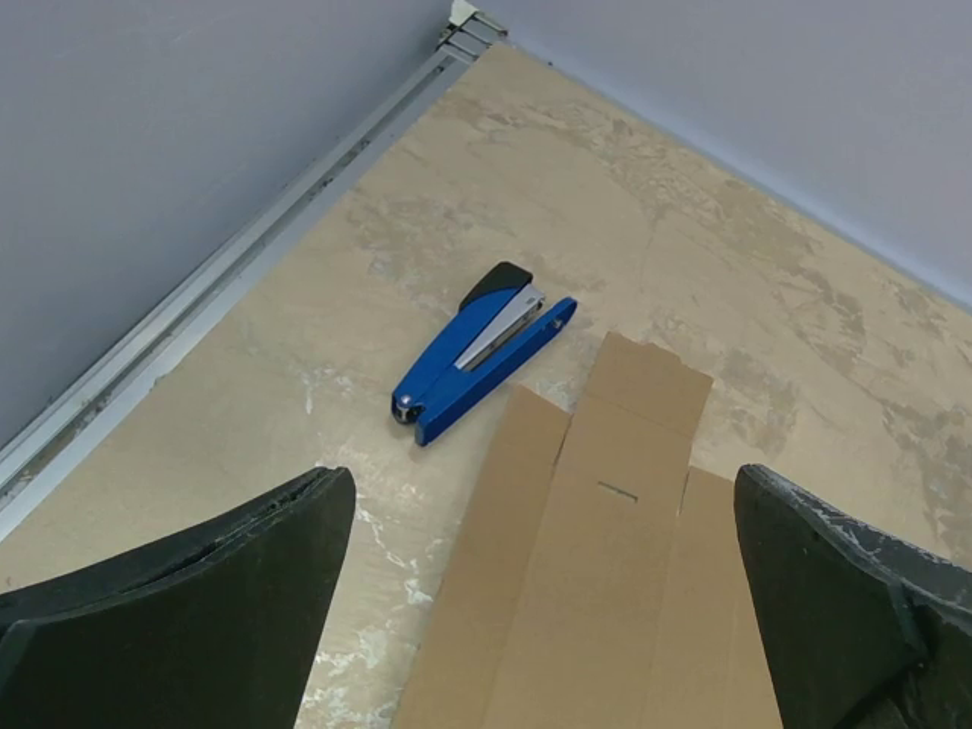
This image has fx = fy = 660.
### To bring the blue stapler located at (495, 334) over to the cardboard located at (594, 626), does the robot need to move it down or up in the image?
down

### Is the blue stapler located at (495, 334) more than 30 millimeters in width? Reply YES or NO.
YES

